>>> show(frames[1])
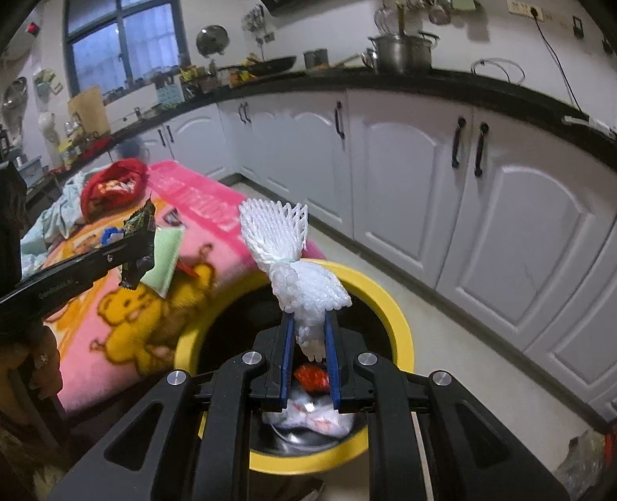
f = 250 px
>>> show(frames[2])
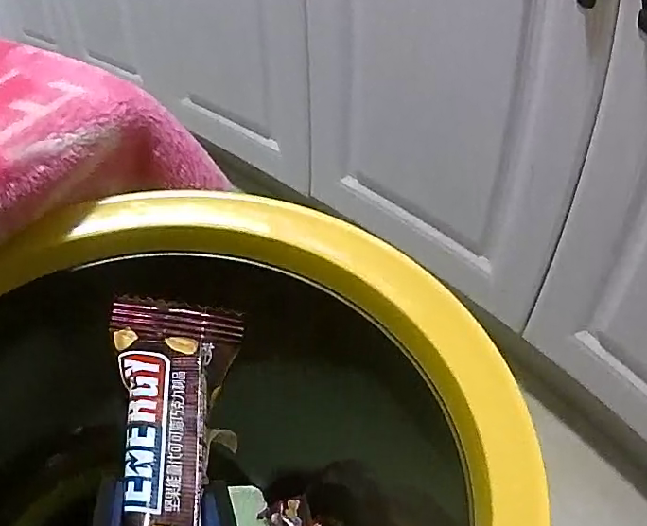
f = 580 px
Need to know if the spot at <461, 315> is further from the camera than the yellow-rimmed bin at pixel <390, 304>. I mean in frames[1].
Yep.
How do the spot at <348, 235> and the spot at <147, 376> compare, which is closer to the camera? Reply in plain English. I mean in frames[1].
The spot at <147, 376> is closer to the camera.
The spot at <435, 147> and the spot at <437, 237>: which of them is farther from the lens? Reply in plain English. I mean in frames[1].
My answer is the spot at <437, 237>.
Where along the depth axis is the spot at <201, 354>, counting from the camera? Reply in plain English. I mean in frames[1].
It's about 273 millimeters away.
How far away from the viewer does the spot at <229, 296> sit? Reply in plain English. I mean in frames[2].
It's about 260 millimeters away.
